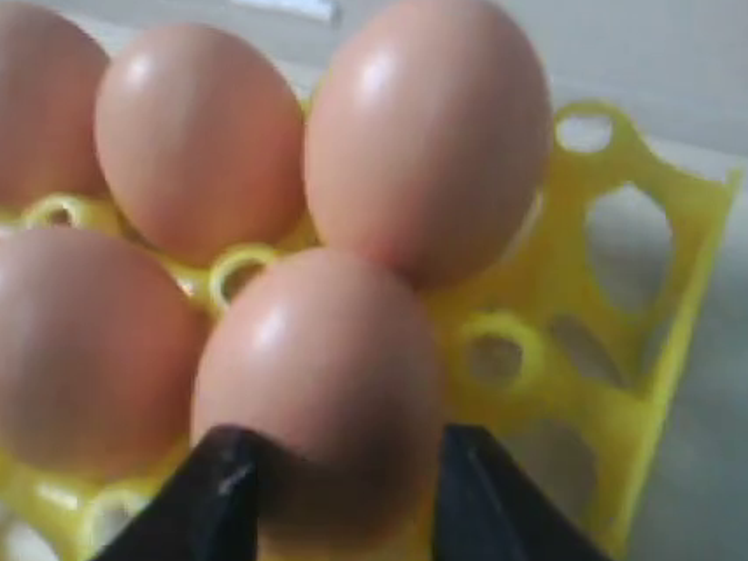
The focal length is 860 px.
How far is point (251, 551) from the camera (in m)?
0.109
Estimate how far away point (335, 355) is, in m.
0.113
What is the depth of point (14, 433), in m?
0.141
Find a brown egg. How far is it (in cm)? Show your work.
Location: (200, 118)
Edges: (165, 27), (236, 242)
Apparent size = √((236 - 165)² + (242 - 27)²) = 226 px
Real size ≈ 4.2 cm
Distance from the camera = focal length · real size / apparent size = 860 · 4.2 / 226 = 16.0 cm
